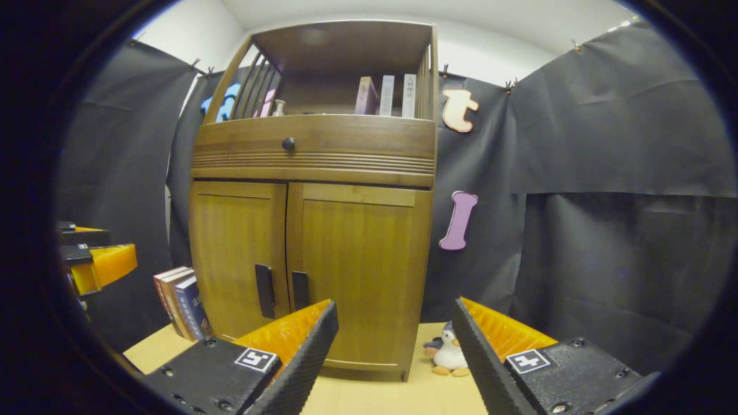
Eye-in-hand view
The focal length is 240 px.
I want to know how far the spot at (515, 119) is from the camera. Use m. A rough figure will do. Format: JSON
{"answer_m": 0.98}
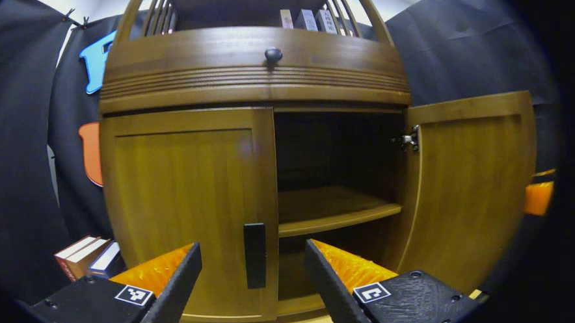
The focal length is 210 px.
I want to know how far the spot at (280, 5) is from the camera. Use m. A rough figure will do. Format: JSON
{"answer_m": 0.55}
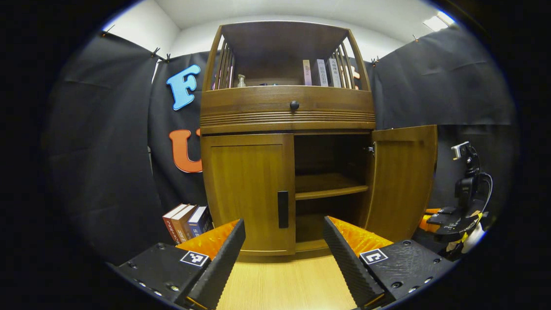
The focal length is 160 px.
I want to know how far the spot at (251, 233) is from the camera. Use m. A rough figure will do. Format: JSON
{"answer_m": 0.48}
